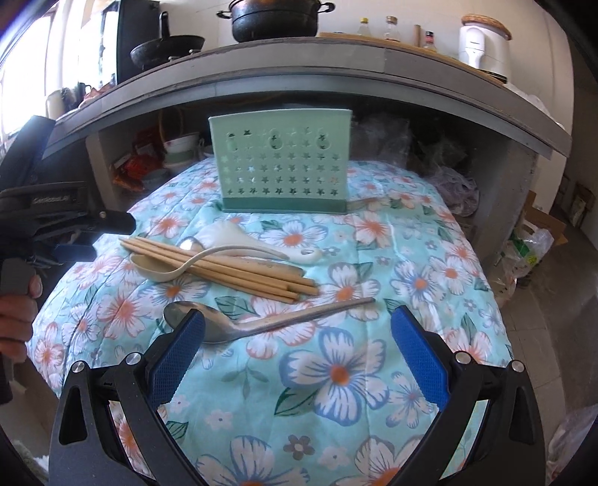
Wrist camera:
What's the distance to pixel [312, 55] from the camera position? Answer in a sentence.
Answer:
Pixel [312, 55] appears at a camera distance of 32.2 cm.
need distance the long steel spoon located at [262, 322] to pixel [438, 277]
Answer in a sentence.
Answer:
The direct distance between the long steel spoon located at [262, 322] and pixel [438, 277] works out to 19.3 cm.
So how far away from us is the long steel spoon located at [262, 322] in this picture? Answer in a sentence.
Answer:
The long steel spoon located at [262, 322] has a depth from the camera of 18.2 cm.
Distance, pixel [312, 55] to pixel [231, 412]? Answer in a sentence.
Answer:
Between pixel [312, 55] and pixel [231, 412], the distance is 51.7 cm.
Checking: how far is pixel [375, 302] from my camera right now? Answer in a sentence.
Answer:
Pixel [375, 302] sits 19.2 cm from the camera.
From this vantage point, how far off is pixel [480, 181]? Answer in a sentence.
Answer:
Seen from the camera, pixel [480, 181] lies at a depth of 50.9 cm.
